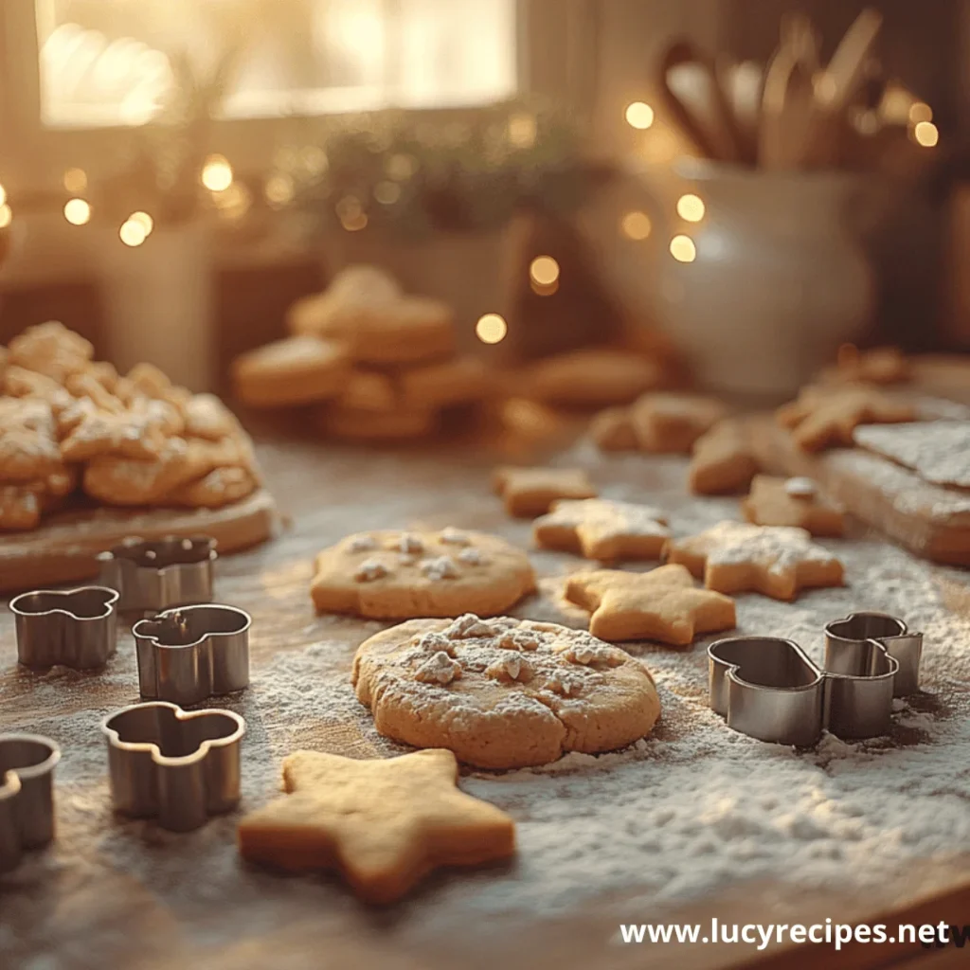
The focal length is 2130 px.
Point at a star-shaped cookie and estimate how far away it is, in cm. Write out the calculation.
Position in the image: (374, 821)
Edges: (242, 819), (514, 825)
Size in the image = √((514 − 242)² + (825 − 819)²) = 272 px
Physical size ≈ 6.8 cm
Distance = focal length × physical size / size in the image = 2130 × 6.8 / 272 = 53.2 cm
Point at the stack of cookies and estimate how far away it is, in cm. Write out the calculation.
Position in the image: (365, 361)
Edges: (237, 359), (485, 367)
Size in the image = √((485 − 237)² + (367 − 359)²) = 248 px
Physical size ≈ 10.8 cm
Distance = focal length × physical size / size in the image = 2130 × 10.8 / 248 = 92.8 cm
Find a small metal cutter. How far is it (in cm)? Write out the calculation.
Position in the image: (810, 691)
Edges: (711, 696), (919, 663)
Size in the image = √((919 − 711)² + (696 − 663)²) = 211 px
Physical size ≈ 6.0 cm
Distance = focal length × physical size / size in the image = 2130 × 6.0 / 211 = 60.6 cm
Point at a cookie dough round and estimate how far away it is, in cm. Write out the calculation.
Position in the image: (502, 690)
Edges: (351, 675), (659, 704)
Size in the image = √((659 − 351)² + (704 − 675)²) = 309 px
Physical size ≈ 8.7 cm
Distance = focal length × physical size / size in the image = 2130 × 8.7 / 309 = 60.0 cm
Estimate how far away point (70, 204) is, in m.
0.929
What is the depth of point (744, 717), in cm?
60.0
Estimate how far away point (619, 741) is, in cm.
59.1
